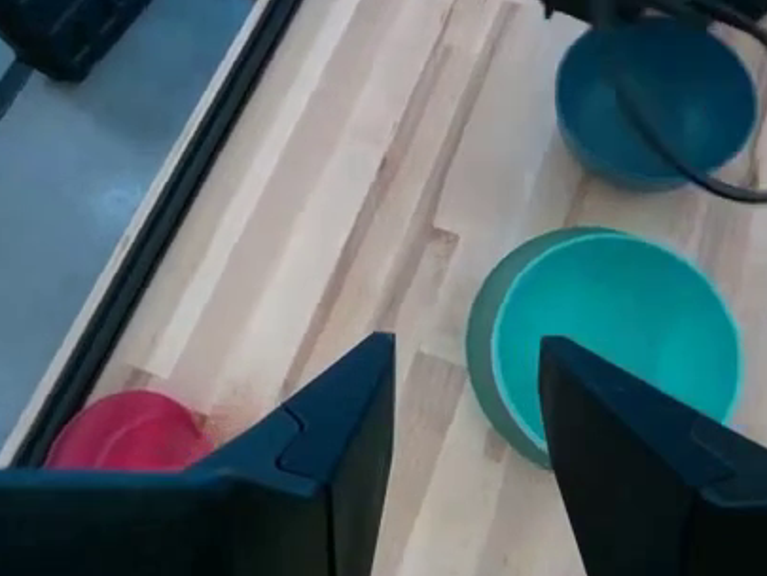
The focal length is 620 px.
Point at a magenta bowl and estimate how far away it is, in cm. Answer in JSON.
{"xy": [131, 431], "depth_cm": 44.4}
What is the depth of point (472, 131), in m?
0.544
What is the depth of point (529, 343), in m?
0.451
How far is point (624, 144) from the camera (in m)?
0.515
